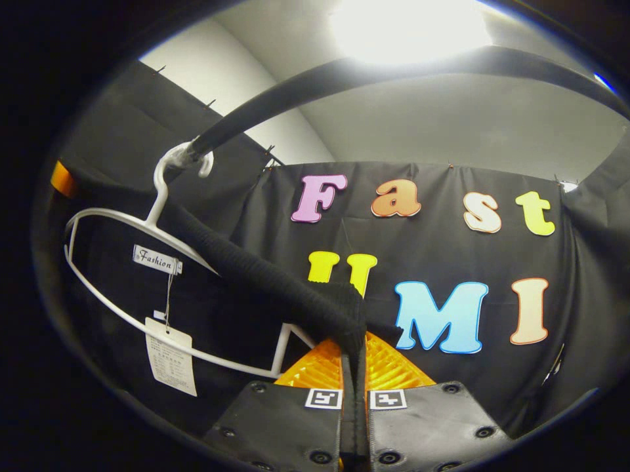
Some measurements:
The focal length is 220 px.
what is distance between the spot at 329,146 and the black knit garment near 263,278
(A) 1484 mm
(B) 2890 mm
B
How far do you reckon the spot at 231,303 is from the spot at 366,181?
(A) 3930 mm
(B) 974 mm
(C) 7892 mm
(D) 1957 mm
B
The black knit garment near 263,278 — depth?
(A) 132 mm
(B) 63 mm
(C) 273 mm
A
Tell me the distance from the camera to the spot at 231,303.
(A) 164 mm
(B) 80 mm
(C) 114 mm
A
How much deeper does the spot at 366,181 sit in the image than the spot at 436,260?
(A) 667 mm
(B) 180 mm
(C) 346 mm
C
Please tell me whether the spot at 329,146 or the spot at 418,193 is farther from the camera.
(A) the spot at 329,146
(B) the spot at 418,193
A
